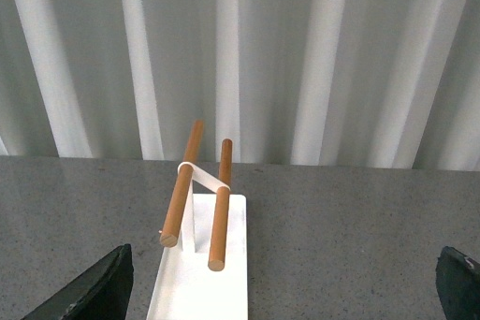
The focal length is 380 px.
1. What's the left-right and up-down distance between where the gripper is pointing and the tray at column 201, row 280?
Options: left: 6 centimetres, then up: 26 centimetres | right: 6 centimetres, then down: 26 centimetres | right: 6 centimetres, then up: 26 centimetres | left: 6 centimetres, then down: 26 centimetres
left: 6 centimetres, then down: 26 centimetres
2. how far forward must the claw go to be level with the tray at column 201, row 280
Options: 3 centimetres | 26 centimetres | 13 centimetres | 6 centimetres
26 centimetres
